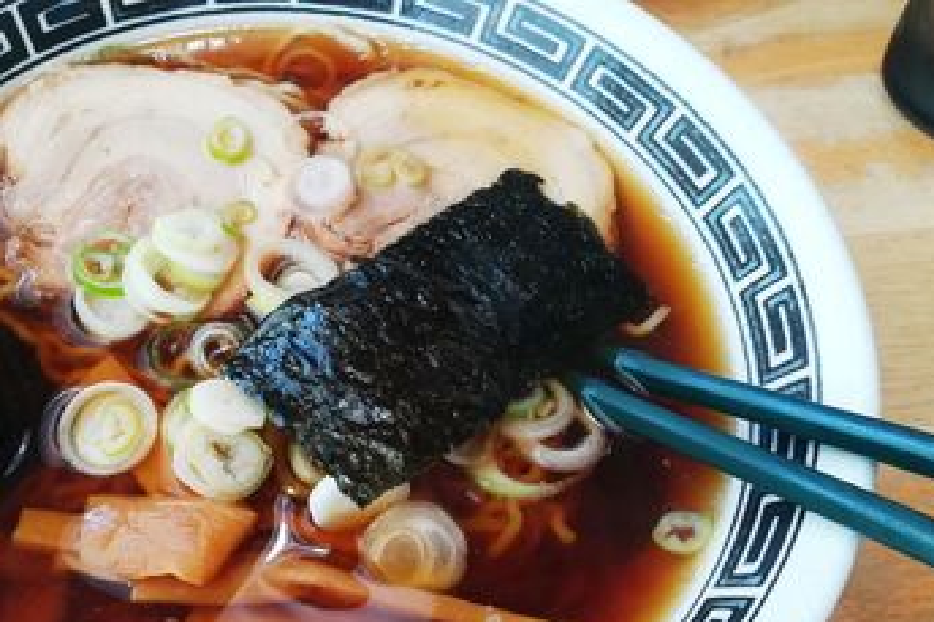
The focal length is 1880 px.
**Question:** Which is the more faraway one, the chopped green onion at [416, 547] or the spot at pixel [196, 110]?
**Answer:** spot at pixel [196, 110]

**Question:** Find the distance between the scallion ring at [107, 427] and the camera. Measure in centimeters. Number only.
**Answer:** 34.7

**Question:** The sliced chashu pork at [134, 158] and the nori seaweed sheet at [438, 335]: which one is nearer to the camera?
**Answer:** nori seaweed sheet

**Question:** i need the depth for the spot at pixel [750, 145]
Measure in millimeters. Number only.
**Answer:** 348

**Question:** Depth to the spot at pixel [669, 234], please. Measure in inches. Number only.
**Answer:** 14.5

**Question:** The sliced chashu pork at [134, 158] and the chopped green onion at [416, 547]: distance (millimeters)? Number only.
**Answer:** 102

